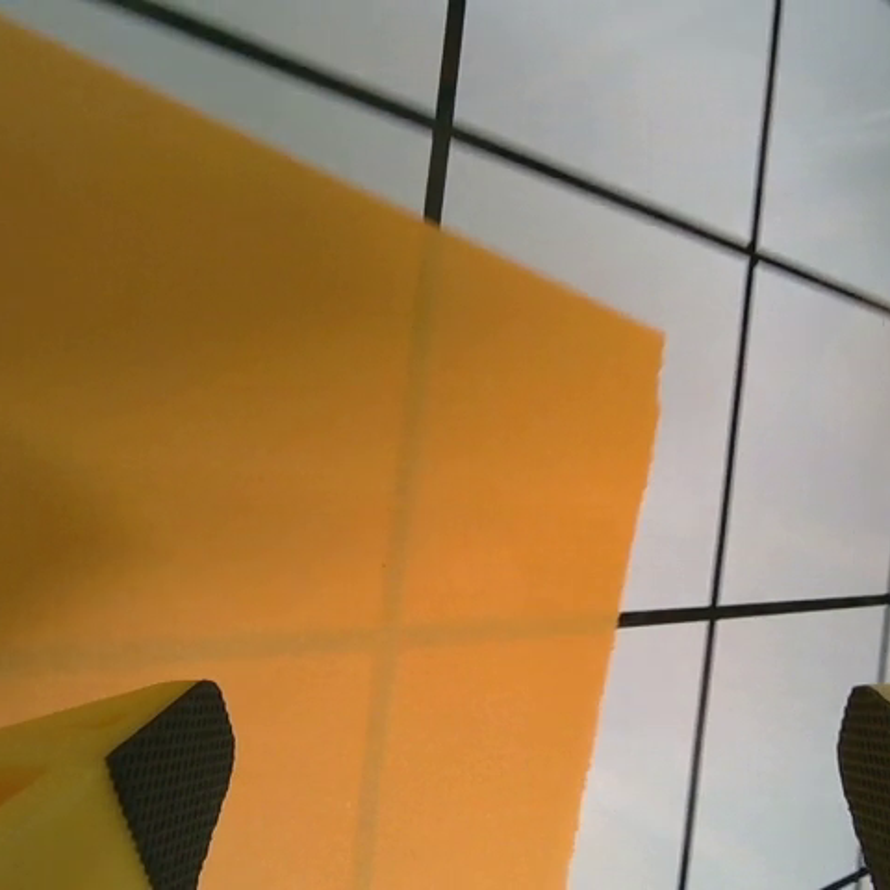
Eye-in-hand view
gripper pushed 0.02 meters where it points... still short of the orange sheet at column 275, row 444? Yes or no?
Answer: yes
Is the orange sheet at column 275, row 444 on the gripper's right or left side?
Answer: Looks like left.
